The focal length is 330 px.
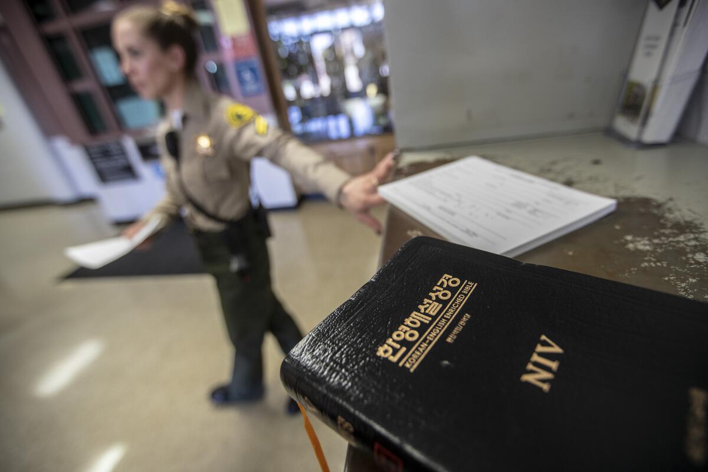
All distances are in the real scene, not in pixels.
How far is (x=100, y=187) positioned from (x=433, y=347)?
3.51m

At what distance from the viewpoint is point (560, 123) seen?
0.75 meters

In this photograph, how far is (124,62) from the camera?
3.00 ft

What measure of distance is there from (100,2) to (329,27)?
5.10 feet

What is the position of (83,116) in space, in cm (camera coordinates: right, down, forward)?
(-211, -93, 258)

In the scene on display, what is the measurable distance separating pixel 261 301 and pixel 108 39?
251 centimetres

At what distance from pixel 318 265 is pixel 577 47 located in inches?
61.2

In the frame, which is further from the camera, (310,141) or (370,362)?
(310,141)

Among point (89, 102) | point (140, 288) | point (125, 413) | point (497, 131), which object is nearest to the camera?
point (497, 131)

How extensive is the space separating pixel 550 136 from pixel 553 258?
1.64ft

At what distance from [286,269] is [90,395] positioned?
3.37 ft

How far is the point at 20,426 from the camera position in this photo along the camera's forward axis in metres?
1.31

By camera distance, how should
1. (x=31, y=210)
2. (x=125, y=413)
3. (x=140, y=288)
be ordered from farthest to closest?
(x=31, y=210)
(x=140, y=288)
(x=125, y=413)

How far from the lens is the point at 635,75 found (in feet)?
2.10

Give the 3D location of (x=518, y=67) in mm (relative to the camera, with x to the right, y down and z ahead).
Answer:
(357, -365, 716)

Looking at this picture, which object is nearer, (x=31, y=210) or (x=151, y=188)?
(x=151, y=188)

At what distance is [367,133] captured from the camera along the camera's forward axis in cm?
258

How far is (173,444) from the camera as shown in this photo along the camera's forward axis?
1.16 m

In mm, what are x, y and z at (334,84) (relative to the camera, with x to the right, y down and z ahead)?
(-152, -1196, 2615)

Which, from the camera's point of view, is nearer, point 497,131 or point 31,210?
point 497,131

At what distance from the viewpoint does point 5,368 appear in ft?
5.23

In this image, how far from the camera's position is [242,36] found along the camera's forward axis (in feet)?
7.01

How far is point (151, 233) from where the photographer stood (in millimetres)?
948
